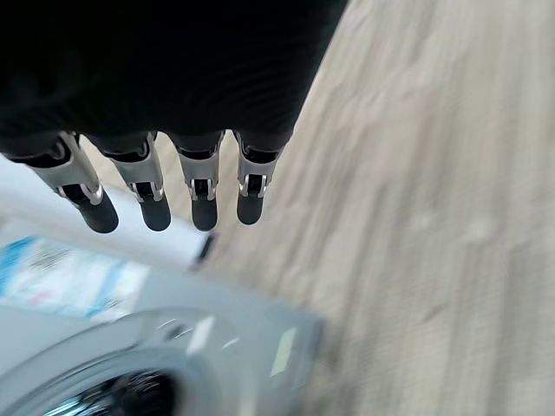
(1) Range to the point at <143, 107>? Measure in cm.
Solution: Relative to the camera, the point at <143, 107> sits at a depth of 5.2 centimetres.
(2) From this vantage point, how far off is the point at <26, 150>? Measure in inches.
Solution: The point at <26, 150> is at a depth of 2.5 inches.
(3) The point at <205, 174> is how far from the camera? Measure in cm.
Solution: From the viewpoint of this photo, the point at <205, 174> is 13.9 centimetres away.
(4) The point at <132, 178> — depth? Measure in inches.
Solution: Looking through the camera, the point at <132, 178> is about 4.9 inches away.
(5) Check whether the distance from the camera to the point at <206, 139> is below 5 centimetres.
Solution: no
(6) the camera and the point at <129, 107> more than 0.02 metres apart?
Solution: yes
